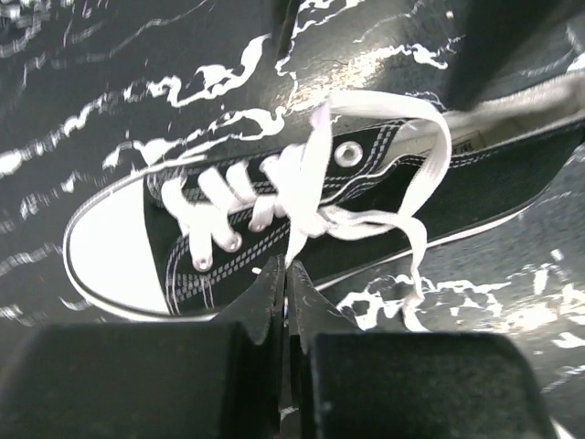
The estimated depth of point 105,69 from the camera is 9 inches.
The vector from point 155,257 to point 261,84 has a length of 5 inches.
Between point 282,144 and point 155,257, the nearer to the camera turns out to be point 155,257.
The Euclidean distance from point 105,69 to point 292,275 measures 8 inches.
From the viewpoint of this photo, point 404,37 is 8 inches away.
In the depth comparison of point 188,149 and point 292,275, the closer one is point 292,275.
Point 261,84 sits 9 inches from the camera.
